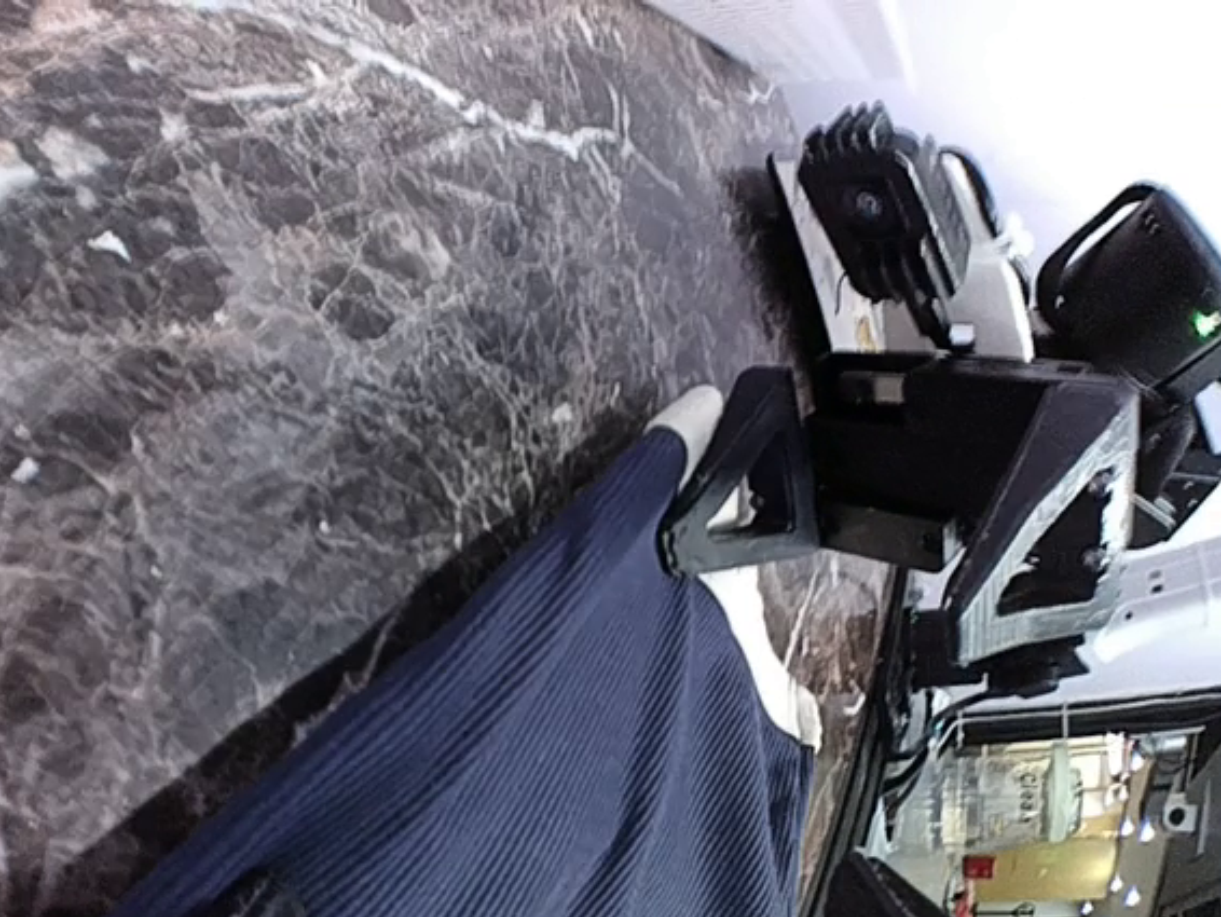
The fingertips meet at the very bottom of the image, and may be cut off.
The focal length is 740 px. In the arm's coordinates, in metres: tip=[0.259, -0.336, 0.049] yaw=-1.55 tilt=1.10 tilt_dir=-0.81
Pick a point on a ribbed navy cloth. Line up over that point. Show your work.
Ribbed navy cloth: pixel (540, 831)
Spot straight below the gripper: (401, 877)
Gap right in the picture ~ 0.038 m
Gap up in the picture ~ 0.002 m
Picture right, in the arm's axes = (cos(yaw), sin(yaw)) = (cos(-1.55), sin(-1.55)) = (0.021, -1.000)
Picture up, in the arm's axes = (-sin(yaw), cos(yaw)) = (1.000, 0.021)
Move = gap right * picture right + gap up * picture up = 0.038 * (0.021, -1.000) + 0.002 * (1.000, 0.021) = (0.003, -0.038) m
Goal = tip + move = (0.259, -0.336) + (0.003, -0.038) = (0.262, -0.374) m
Distance to move = sqrt(0.003**2 + (-0.038)**2) = 0.038 m
Lined up already (within 0.02 m)? 0.038 >= 0.02, so no
